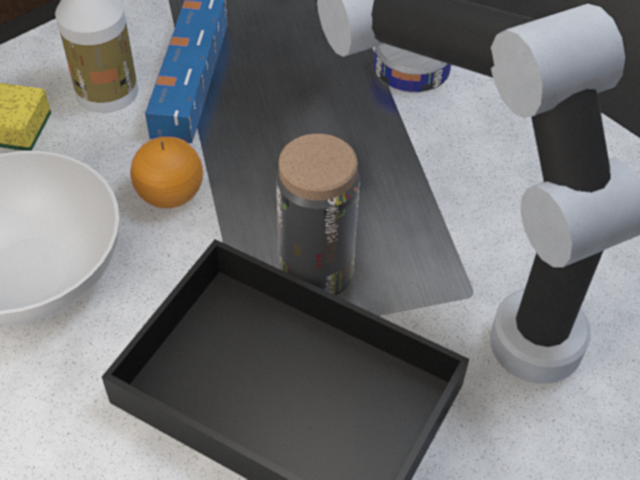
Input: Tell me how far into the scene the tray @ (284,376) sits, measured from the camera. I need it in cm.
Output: 80.0 cm.
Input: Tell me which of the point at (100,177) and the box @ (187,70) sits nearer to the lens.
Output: The point at (100,177).
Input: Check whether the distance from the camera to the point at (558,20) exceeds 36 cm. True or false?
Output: True.
